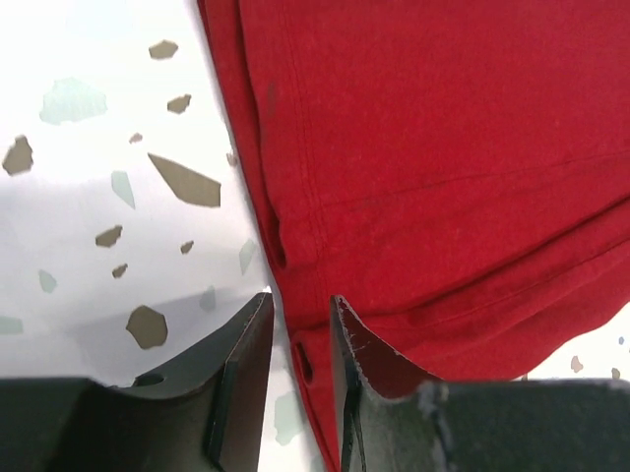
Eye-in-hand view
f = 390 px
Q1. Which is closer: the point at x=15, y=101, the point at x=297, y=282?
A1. the point at x=15, y=101

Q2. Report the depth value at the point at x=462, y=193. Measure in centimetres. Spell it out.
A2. twenty-two centimetres

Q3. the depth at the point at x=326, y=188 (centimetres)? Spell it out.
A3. eighteen centimetres

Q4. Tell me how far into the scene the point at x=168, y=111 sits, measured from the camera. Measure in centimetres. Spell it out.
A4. fifteen centimetres

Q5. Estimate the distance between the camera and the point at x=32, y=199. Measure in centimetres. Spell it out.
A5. thirteen centimetres

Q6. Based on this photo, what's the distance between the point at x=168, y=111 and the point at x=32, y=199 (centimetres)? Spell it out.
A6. six centimetres

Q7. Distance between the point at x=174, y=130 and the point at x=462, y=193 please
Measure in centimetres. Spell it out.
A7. fifteen centimetres

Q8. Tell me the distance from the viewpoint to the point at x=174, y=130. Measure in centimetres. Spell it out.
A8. fifteen centimetres

